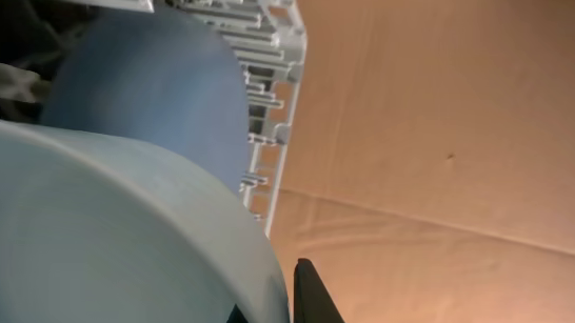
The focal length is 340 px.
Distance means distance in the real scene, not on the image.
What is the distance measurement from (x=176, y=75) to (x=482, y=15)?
1.940 ft

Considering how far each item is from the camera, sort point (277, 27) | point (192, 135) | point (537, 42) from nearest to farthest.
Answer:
point (192, 135)
point (277, 27)
point (537, 42)

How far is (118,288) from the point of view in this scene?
125 mm

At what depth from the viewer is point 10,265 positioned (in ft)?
0.395

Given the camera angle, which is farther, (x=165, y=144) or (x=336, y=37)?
(x=336, y=37)

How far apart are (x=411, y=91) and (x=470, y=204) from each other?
218 mm

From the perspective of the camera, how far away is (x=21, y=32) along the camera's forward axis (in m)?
0.183

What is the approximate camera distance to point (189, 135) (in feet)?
0.630

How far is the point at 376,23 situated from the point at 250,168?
348 millimetres

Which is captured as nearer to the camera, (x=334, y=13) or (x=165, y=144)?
(x=165, y=144)

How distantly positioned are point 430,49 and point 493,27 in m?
0.105

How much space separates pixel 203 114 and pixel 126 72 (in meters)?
0.052

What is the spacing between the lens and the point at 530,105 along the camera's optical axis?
0.561 meters

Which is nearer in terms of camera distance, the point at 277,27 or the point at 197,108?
the point at 197,108

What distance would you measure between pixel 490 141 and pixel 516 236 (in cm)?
16.2

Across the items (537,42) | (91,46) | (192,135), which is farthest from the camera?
(537,42)

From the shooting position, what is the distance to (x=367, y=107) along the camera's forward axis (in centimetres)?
61.7

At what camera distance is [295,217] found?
64.6cm

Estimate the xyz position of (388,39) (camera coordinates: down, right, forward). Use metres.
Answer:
(-0.217, 0.179, 0.609)

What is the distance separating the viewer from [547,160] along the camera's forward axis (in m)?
0.555

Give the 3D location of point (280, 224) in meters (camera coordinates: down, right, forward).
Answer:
(0.120, -0.013, 0.652)

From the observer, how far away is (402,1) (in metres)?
0.604

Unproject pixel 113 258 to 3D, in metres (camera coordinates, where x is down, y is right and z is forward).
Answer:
(0.034, -0.062, 0.120)
